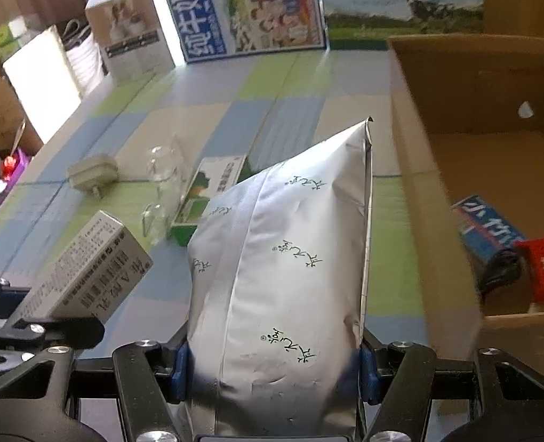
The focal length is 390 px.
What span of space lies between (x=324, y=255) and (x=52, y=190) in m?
0.54

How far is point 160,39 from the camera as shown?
0.69m

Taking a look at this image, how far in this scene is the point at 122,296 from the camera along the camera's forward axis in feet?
0.76

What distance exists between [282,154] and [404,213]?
0.554ft

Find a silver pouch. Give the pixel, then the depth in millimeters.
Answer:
[285, 267], 114 millimeters

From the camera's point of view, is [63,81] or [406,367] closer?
[406,367]

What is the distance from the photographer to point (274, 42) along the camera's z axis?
26.35 inches

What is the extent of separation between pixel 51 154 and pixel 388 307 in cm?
59.0

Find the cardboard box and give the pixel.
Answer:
(429, 182)

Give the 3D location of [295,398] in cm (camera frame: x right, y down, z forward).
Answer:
(0.6, 4.5, 9.6)

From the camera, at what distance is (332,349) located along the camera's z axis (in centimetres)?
10.1

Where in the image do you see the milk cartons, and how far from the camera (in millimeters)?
(242, 1), 617 millimeters

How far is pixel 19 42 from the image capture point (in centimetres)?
119.8

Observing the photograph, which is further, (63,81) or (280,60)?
(63,81)

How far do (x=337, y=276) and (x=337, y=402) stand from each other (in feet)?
0.12

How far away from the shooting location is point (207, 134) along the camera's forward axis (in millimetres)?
539

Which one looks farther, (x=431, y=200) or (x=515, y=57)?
(x=515, y=57)

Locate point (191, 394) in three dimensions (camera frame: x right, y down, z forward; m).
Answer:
(-0.022, 0.047, 0.100)

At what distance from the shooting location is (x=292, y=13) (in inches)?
24.44

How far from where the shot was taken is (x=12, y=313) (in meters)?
0.20
